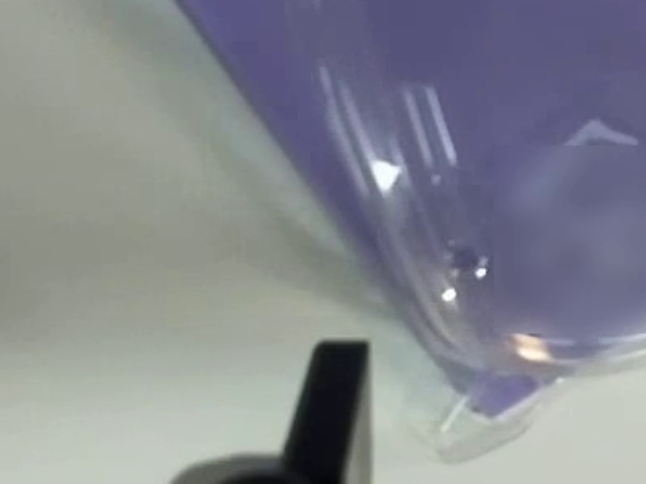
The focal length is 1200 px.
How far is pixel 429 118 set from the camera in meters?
0.188

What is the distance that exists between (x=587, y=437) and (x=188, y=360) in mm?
83

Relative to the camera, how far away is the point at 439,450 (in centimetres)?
22.9

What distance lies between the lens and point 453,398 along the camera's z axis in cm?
22.2

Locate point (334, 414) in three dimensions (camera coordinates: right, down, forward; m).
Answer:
(0.002, 0.019, 0.135)

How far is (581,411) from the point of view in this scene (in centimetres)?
23.0

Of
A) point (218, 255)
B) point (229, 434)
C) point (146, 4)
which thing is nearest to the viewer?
point (146, 4)

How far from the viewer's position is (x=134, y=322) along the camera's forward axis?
200mm

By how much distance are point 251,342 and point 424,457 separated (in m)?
0.045

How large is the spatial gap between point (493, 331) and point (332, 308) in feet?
0.101

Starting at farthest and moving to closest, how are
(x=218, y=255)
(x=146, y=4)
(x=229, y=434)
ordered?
1. (x=229, y=434)
2. (x=218, y=255)
3. (x=146, y=4)

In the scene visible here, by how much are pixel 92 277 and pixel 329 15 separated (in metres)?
0.056

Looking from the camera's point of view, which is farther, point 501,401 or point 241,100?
point 501,401

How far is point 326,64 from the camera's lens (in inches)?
7.07

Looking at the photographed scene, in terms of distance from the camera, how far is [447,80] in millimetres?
185

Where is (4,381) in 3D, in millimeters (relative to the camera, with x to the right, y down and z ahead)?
(-51, 23, 202)

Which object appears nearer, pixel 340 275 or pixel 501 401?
pixel 340 275

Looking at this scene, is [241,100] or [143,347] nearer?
[241,100]

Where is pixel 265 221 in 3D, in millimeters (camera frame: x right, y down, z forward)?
(-9, -3, 194)

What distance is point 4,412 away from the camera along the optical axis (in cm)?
20.5

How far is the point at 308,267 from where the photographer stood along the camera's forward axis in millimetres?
200

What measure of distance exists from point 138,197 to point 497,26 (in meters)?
0.060
